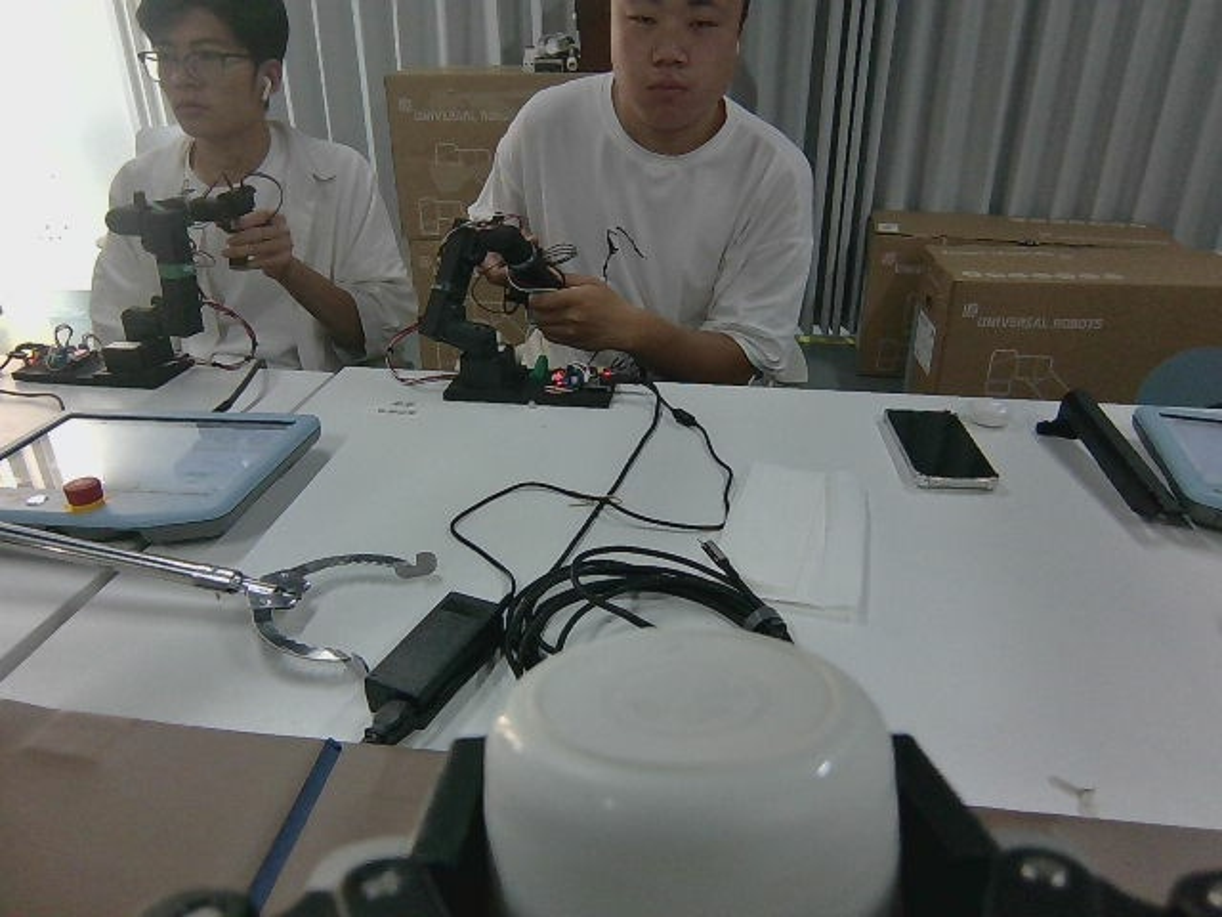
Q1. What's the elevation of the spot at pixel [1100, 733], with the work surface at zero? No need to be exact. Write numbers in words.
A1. zero inches

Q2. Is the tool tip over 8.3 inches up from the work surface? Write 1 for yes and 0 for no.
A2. 1

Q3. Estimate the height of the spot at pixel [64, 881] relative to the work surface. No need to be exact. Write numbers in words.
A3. three inches

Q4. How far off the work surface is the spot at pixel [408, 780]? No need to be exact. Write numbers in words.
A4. three inches

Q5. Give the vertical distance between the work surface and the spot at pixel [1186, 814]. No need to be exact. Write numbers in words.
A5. zero inches

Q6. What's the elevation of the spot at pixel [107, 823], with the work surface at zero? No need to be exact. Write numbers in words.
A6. three inches

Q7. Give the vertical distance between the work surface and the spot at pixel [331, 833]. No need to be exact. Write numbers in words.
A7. three inches

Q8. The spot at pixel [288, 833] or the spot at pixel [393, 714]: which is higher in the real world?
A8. the spot at pixel [288, 833]

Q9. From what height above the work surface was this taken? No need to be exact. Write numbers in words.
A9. seventeen inches

